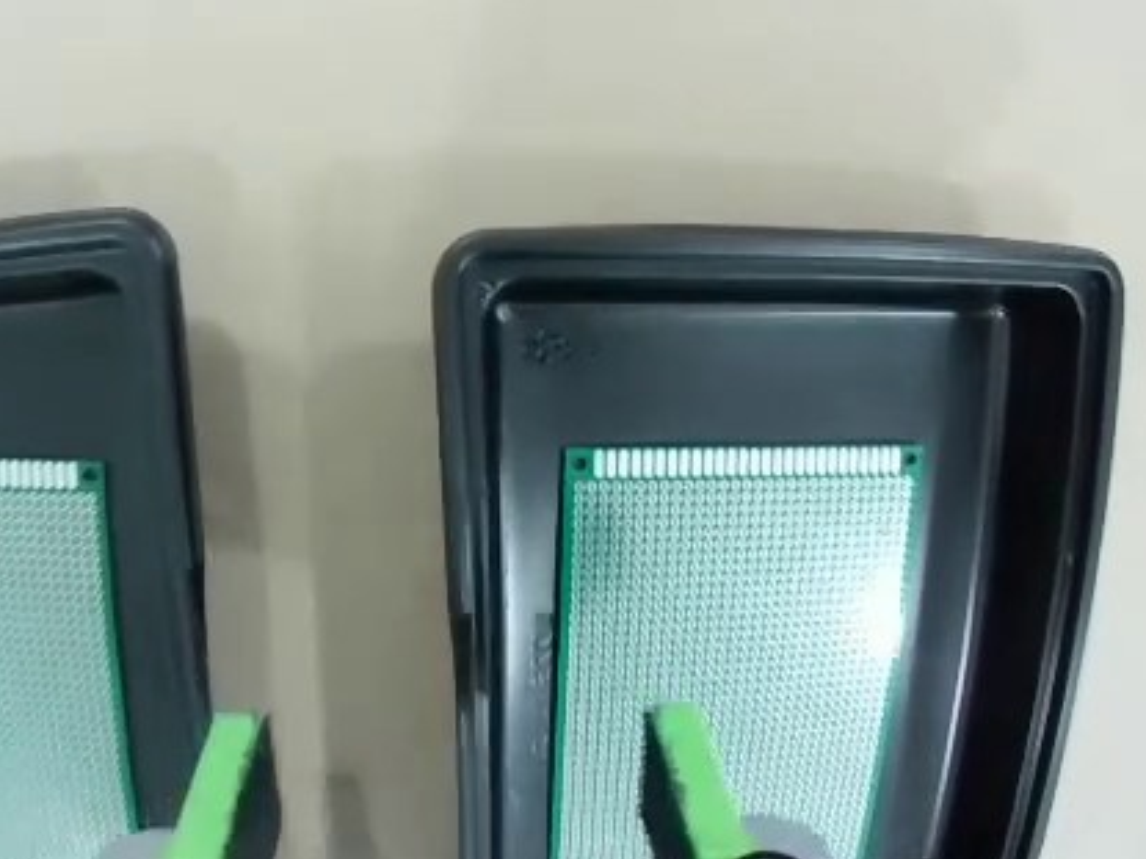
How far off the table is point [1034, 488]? Approximately 1.8 cm
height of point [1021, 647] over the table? Approximately 2.2 cm
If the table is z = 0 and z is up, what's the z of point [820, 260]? Approximately 2.9 cm
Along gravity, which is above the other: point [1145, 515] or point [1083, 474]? Point [1083, 474]
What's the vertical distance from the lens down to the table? Approximately 19.2 cm
